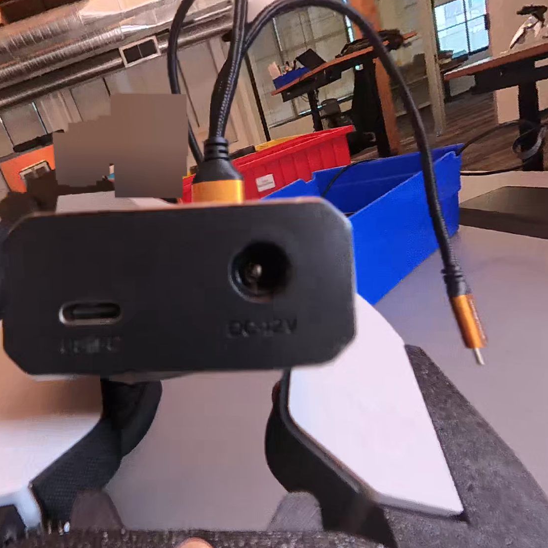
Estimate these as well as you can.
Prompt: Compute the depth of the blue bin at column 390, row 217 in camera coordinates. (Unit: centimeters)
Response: 41.5

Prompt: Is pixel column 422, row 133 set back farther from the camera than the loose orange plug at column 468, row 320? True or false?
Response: true

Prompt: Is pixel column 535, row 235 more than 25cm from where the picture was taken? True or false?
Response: true

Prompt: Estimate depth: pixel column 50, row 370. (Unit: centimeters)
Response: 5.5

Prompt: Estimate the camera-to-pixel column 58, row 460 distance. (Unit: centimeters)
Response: 5.9

